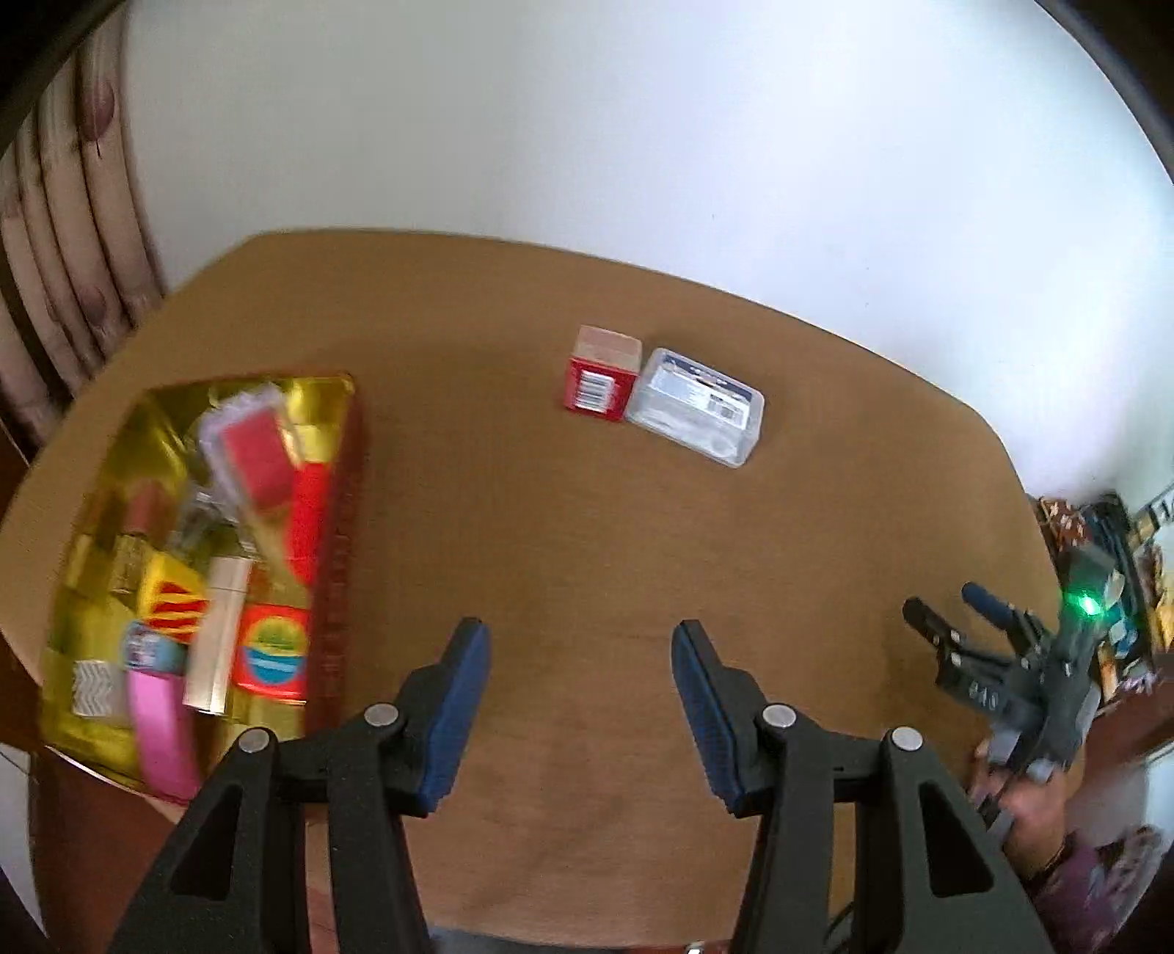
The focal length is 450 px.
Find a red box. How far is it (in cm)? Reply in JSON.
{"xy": [605, 359], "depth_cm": 27.4}
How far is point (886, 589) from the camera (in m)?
0.266
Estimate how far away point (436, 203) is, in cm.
43.3
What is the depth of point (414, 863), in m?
0.140
